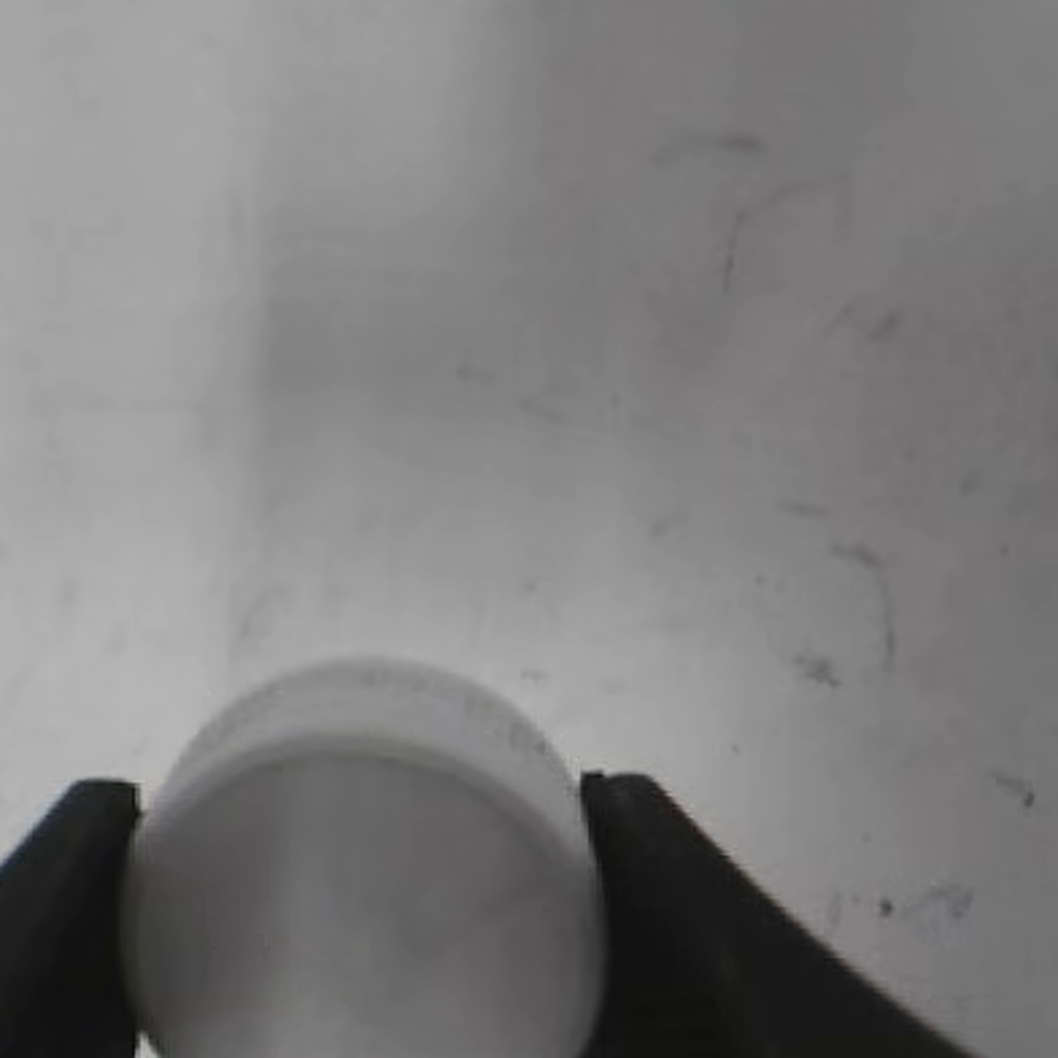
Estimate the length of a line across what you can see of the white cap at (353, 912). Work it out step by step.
Physical size ≈ 3.8 cm
Edge pixels: (125, 912), (600, 912)
Apparent size = 600 − 125 = 475 px
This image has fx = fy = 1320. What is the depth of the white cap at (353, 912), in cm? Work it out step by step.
Distance from the camera = focal length × physical size ÷ apparent size = 1320 × 3.8 ÷ 475 = 10.6 cm
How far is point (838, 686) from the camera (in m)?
0.156
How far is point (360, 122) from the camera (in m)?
0.147
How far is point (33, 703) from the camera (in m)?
0.170
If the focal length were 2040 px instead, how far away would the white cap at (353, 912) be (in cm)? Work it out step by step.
Distance from the camera = focal length × physical size ÷ apparent size = 2040 × 3.8 ÷ 475 = 16.3 cm
